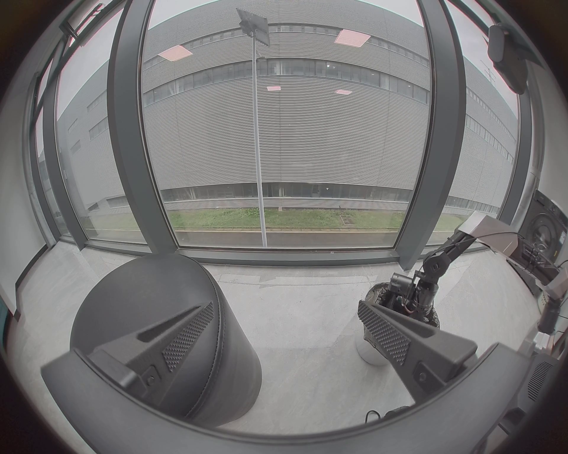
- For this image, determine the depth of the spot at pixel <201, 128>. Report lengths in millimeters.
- 551 millimeters
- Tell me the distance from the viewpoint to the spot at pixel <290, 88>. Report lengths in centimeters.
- 47.1 centimeters
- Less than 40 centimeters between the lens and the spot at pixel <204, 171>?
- Nope
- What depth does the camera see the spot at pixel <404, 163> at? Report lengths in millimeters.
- 601 millimeters
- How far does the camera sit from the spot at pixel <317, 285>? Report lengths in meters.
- 0.729 meters
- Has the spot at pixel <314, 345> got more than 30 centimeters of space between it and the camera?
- Yep
